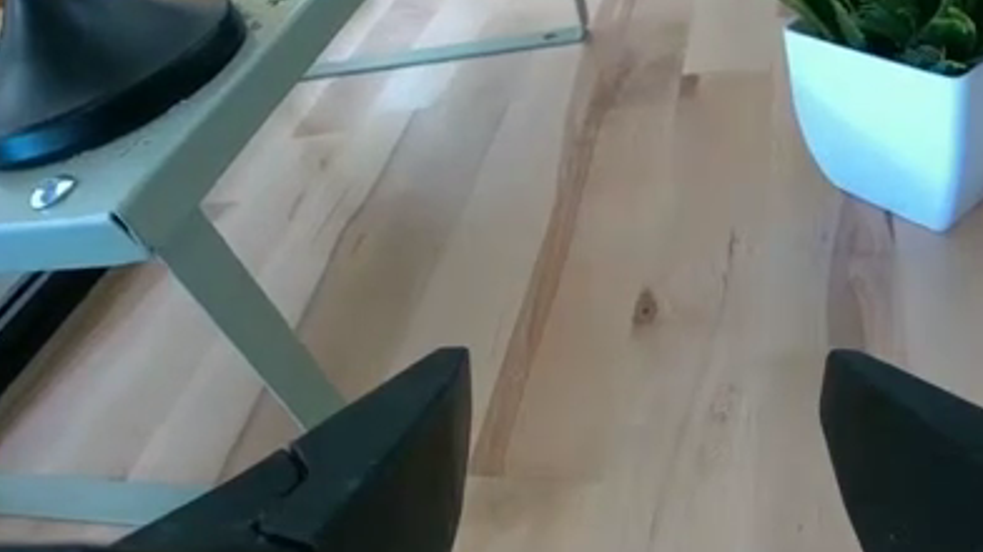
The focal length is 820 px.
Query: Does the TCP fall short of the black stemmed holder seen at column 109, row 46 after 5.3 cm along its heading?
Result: Yes.
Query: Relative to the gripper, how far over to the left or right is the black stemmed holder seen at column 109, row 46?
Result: 11.1 cm left.
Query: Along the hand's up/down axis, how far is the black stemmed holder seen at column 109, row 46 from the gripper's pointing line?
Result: 3.6 cm up.
